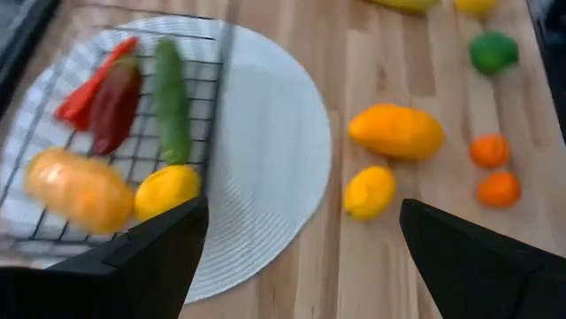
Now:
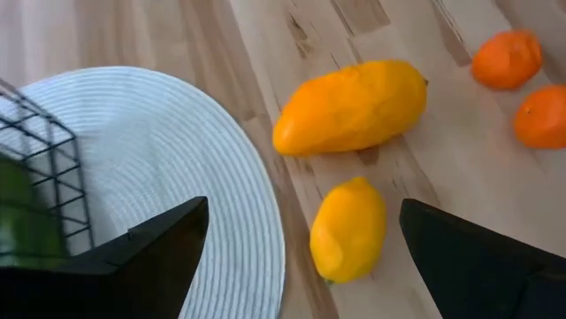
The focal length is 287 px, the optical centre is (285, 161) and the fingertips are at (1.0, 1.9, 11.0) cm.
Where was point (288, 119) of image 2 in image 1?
[362, 119]
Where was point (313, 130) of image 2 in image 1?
[376, 131]
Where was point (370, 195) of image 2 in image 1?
[391, 179]
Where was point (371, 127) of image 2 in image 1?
[407, 144]
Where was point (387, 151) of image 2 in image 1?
[404, 166]
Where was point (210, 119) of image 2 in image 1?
[310, 97]
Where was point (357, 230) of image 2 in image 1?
[378, 191]
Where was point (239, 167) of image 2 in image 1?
[316, 134]
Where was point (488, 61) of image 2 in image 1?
[479, 146]
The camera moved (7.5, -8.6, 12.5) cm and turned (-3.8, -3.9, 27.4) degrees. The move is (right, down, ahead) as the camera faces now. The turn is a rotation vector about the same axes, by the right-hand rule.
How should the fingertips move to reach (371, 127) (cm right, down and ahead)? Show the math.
Match in image 1: (407, 144)
Lens distortion: small
Corrected for the turn = (407, 144) rotated by (3.8, 3.9, -27.4) degrees = (404, 63)
Shift in y = 63 - 127 = -64 px
Pixels from centre = 63 - 161 = -98 px
Depth = (focal length · move down - pixels from centre · move ahead) / shift = (287 · (-8.6) - (-98) · 12.5) / (-64) = (-2468.2 - (-1225)) / (-64) = -1243.2 / (-64) = 19.4 cm
Right of the camera = (x - centre x) · depth / focal length = (371 - 285) · 19.4 / 287 = 5.8 cm
Down from the camera = (y - centre y) · depth / focal length = (127 - 161) · 19.4 / 287 = -2.3 cm
From the fingertips = (right, down, depth) - fingertips = (5.8, -2.3, 19.4) - (1.0, 1.9, 11.0) = (4.8, -4.2, 8.4) cm
Is that point where the fingertips would close? no
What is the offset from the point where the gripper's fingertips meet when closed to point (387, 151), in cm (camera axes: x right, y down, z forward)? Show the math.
Match in image 1: (404, 166)
Lens distortion: small
Corrected for the turn = (404, 166) rotated by (3.8, 3.9, -27.4) degrees = (412, 85)
Shift in y = 85 - 151 = -66 px
Pixels from centre = 85 - 161 = -76 px
Depth = (focal length · move down - pixels from centre · move ahead) / shift = (287 · (-8.6) - (-76) · 12.5) / (-66) = (-2468.2 - (-950)) / (-66) = -1518.2 / (-66) = 23.0 cm
Right of the camera ≈ 8.3 cm
Down from the camera ≈ -0.9 cm
From the fingertips = (right, down, depth) - fingertips = (8.3, -0.9, 23.0) - (1.0, 1.9, 11.0) = (7.3, -2.8, 12.0) cm
Is that point where the fingertips would close? no
